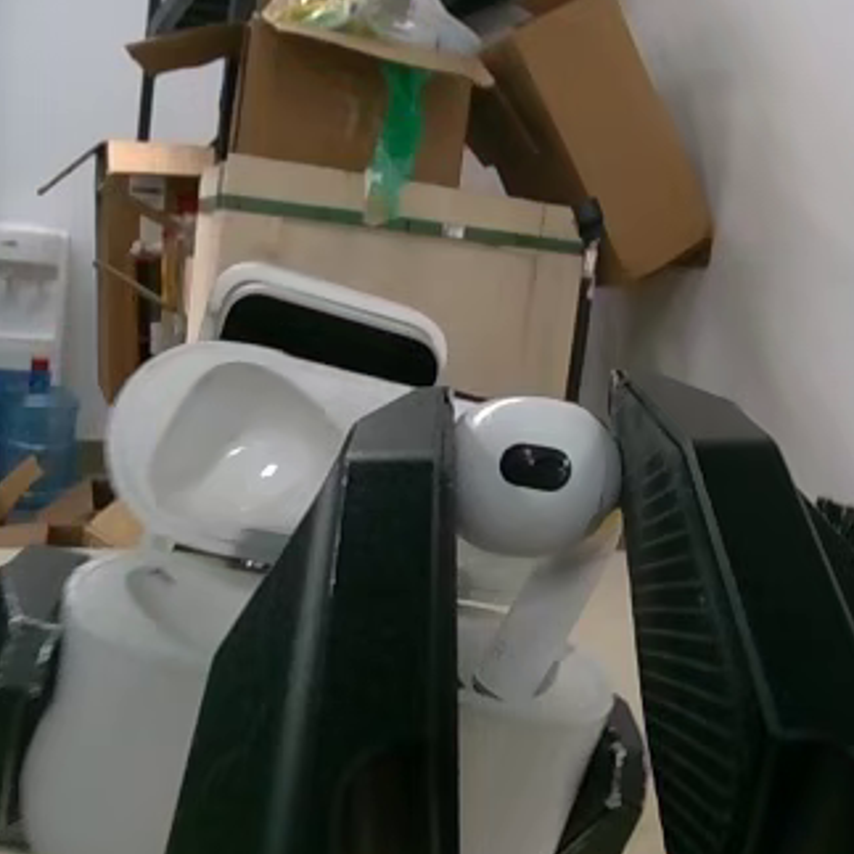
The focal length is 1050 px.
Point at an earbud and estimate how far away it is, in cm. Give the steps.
Position in the image: (532, 458)
Edge pixels: (536, 397), (536, 553)
Size in pixels = 553 - 397 = 156 px
True size ≈ 1.5 cm
Depth = focal length * true size / size in pixels = 1050 * 1.5 / 156 = 10.1 cm
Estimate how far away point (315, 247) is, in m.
1.016
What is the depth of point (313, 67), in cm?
100.6
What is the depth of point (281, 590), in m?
0.069
